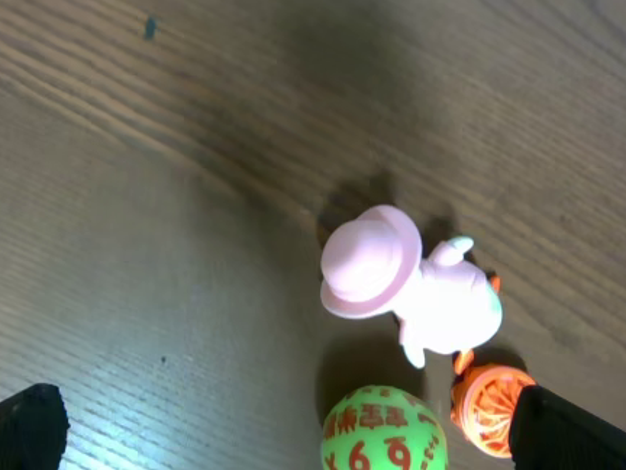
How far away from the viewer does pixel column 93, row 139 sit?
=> 26 cm or so.
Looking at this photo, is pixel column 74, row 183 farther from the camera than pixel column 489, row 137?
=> no
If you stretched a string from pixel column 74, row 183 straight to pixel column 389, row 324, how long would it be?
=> That's roughly 20 cm.
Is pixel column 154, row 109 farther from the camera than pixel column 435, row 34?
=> no
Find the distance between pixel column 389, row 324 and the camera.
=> About 29 cm.
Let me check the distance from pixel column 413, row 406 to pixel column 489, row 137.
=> It's about 18 cm.
